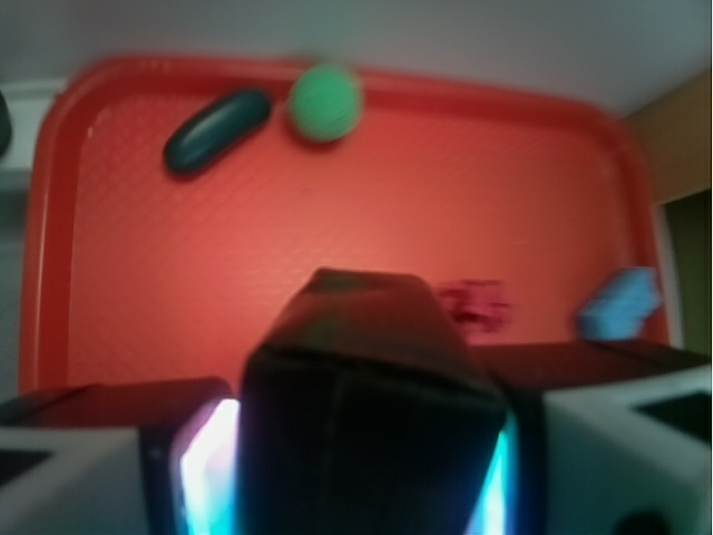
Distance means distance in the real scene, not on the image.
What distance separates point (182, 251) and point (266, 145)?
0.08 meters

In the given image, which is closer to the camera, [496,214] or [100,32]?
[100,32]

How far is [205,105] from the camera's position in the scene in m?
0.21

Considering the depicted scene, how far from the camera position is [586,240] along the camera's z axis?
259 mm

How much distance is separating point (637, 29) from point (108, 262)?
332mm

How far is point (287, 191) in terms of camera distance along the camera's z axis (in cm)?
21.6

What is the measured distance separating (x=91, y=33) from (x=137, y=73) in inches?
1.11

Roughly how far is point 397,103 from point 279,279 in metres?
0.14

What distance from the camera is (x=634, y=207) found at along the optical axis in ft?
0.88

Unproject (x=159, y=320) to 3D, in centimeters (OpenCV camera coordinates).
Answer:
(-9.5, 2.5, 19.4)

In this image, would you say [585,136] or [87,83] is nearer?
[87,83]

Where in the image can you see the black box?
(363, 346)

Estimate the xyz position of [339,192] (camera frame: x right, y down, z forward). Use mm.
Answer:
(0, -49, 223)

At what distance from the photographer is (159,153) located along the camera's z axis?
0.20 metres

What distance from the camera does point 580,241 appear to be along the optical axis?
0.26 m

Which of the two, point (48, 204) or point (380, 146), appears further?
point (380, 146)

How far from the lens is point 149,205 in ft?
0.65

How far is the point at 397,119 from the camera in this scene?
0.24 meters
